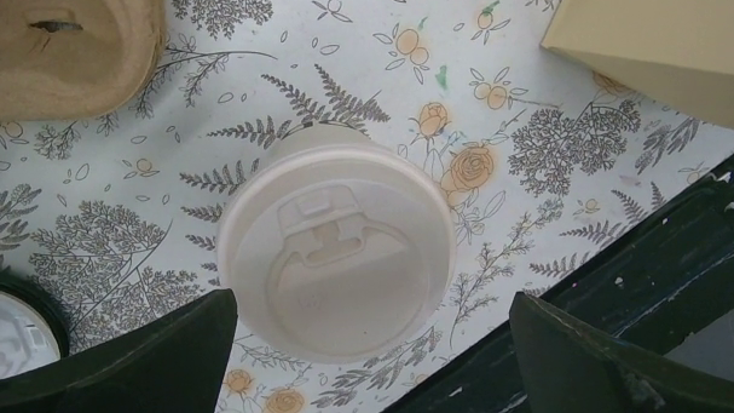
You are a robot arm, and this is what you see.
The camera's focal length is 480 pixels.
does the brown pulp cup carrier at (81, 11) fall within 10 inches of gripper tips
Answer yes or no.
=> yes
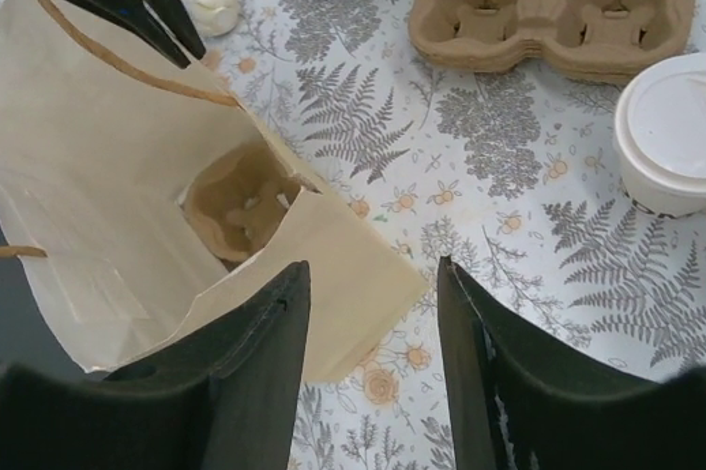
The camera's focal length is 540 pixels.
does the brown pulp cup carrier at (605, 14) fall within 9 inches of gripper tips
Answer yes or no.
=> no
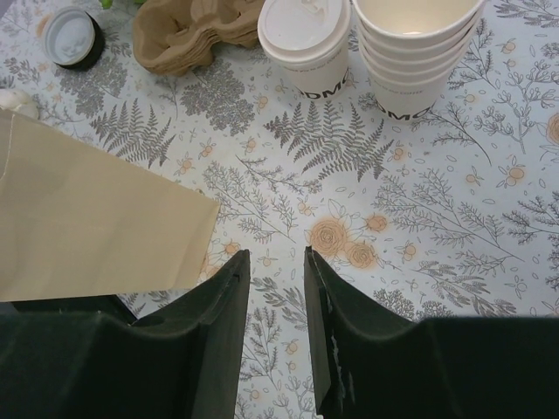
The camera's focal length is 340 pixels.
does the paper bag at (93, 224) fall within 16 inches of gripper tips
Answer yes or no.
=> yes
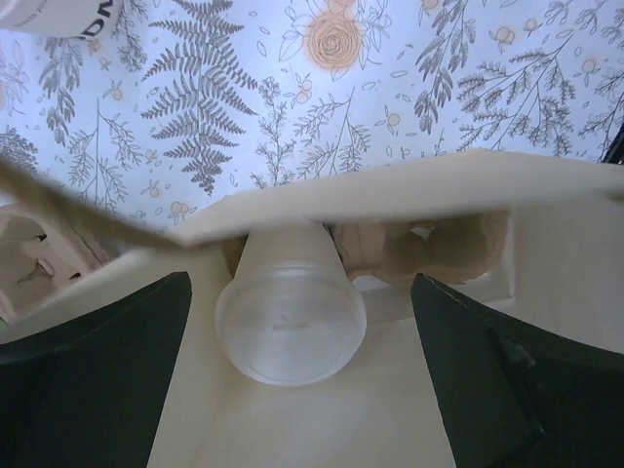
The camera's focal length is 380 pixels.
does the cup at (59, 19) fall within 7 inches of gripper tips
Answer yes or no.
=> no
